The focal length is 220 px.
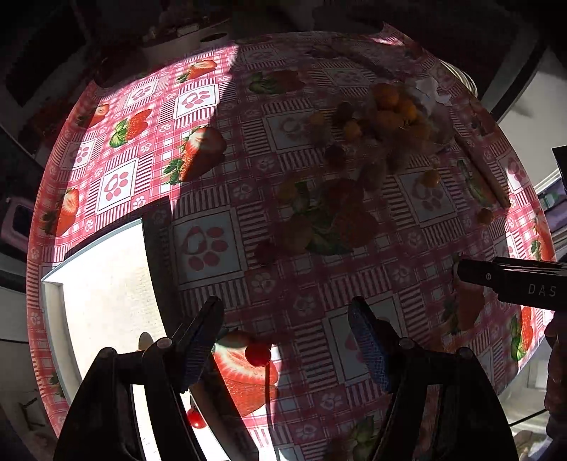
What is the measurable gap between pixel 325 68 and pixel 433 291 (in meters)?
0.38

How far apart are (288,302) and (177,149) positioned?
225mm

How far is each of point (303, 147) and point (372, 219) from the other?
0.361 feet

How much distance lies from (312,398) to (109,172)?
1.233 feet

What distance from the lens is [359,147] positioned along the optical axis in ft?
0.76

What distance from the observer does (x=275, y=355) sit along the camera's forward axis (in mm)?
169

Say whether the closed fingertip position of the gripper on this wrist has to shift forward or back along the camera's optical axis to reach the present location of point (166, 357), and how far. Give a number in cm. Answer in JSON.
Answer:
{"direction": "back", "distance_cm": 6.5}

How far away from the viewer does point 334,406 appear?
152mm

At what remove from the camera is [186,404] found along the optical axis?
0.479ft

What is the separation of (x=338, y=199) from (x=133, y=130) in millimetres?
332

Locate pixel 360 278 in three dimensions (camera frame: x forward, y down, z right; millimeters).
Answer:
(188, 33, 67)

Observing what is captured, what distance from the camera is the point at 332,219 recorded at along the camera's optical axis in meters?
0.20

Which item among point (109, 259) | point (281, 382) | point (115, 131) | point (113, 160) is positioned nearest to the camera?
point (281, 382)

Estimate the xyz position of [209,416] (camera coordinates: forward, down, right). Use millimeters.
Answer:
(127, 141, -62)

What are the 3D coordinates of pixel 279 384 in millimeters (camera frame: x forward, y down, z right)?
(160, 123, -5)

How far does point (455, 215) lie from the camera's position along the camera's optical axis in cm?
20.6

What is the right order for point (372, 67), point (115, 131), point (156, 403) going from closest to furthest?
point (156, 403), point (115, 131), point (372, 67)

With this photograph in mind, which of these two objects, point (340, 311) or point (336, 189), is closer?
point (340, 311)

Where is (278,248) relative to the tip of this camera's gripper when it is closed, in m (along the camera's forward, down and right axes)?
(0.066, -0.029, -0.007)

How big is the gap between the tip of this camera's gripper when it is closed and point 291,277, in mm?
59

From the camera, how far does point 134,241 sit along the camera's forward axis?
7.38 inches

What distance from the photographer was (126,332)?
16.6 cm

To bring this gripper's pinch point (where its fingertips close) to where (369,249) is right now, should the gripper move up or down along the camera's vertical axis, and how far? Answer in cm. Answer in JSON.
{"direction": "up", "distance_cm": 2.8}

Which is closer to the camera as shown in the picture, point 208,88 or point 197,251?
point 197,251

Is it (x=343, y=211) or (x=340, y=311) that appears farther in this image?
(x=343, y=211)

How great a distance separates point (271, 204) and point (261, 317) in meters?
0.11

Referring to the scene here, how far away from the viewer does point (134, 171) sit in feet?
0.75
